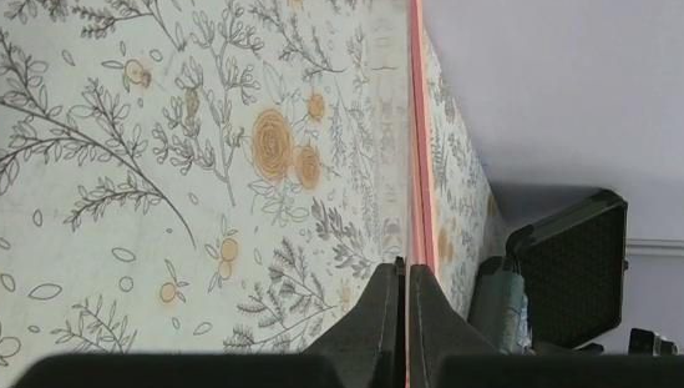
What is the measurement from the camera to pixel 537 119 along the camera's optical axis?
672mm

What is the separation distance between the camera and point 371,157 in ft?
1.400

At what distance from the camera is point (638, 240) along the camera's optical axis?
3.296 ft

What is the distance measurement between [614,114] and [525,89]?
123 mm

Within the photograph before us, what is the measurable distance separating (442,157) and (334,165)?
273 millimetres

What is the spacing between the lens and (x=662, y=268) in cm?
99.1

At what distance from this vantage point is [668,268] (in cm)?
98.7

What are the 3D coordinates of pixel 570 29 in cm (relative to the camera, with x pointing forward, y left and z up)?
(50.8, -22.6, 16.4)

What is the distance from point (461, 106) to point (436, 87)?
0.106 metres

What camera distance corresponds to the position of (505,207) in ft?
3.146

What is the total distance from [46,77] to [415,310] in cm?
15.1

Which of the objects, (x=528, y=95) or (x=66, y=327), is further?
(x=528, y=95)

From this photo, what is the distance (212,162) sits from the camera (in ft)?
0.849

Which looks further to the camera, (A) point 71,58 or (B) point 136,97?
(B) point 136,97

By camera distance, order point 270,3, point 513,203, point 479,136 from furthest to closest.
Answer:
point 513,203 → point 479,136 → point 270,3

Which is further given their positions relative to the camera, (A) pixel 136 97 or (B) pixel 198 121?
(B) pixel 198 121

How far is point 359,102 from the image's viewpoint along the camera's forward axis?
0.403 metres

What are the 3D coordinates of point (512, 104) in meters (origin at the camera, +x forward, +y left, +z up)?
(0.655, -0.216, 0.113)

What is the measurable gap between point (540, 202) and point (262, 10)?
29.59 inches

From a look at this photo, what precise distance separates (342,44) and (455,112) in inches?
12.48

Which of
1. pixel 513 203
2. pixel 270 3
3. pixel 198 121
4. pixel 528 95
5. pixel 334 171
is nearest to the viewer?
pixel 198 121

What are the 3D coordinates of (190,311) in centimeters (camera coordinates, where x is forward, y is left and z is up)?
(24.6, 6.6, -5.2)

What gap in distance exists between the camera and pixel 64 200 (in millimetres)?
193
